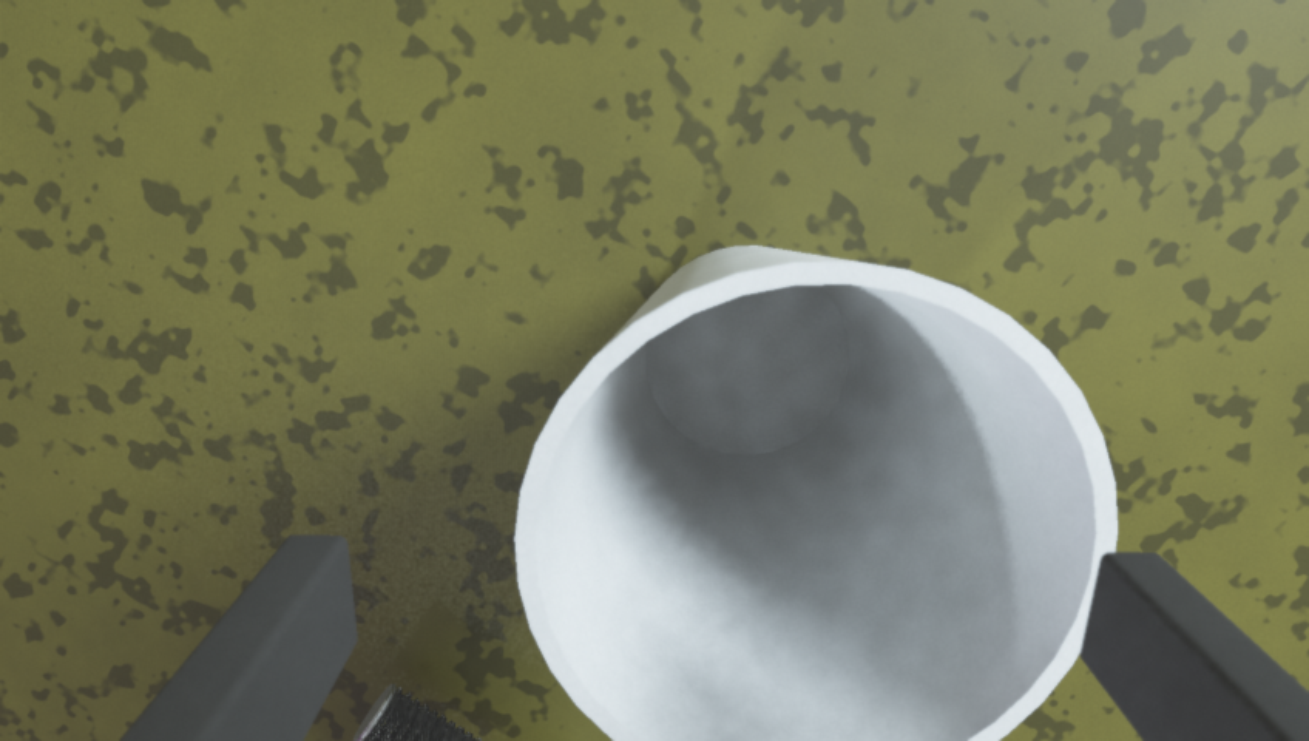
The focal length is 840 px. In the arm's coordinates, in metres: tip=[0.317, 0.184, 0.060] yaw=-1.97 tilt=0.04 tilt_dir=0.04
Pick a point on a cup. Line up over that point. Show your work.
Cup: pixel (814, 511)
Spot straight below the gripper: (695, 354)
Gap right in the picture ≈ 0.030 m
Gap up in the picture ≈ -0.029 m
Picture right, in the arm's axes = (cos(yaw), sin(yaw)) = (cos(-1.97), sin(-1.97)) = (-0.389, -0.921)
Picture up, in the arm's axes = (-sin(yaw), cos(yaw)) = (0.921, -0.389)
Move = gap right * picture right + gap up * picture up = 0.030 * (-0.389, -0.921) + (-0.029) * (0.921, -0.389) = (-0.038, -0.016) m
Target = tip + move = (0.317, 0.184) + (-0.038, -0.016) = (0.279, 0.168) m
Length of the move = sqrt((-0.038)^2 + (-0.016)^2) = 0.041 m
Lined up to begin with (within 0.02 m)? 0.041 >= 0.02, so no
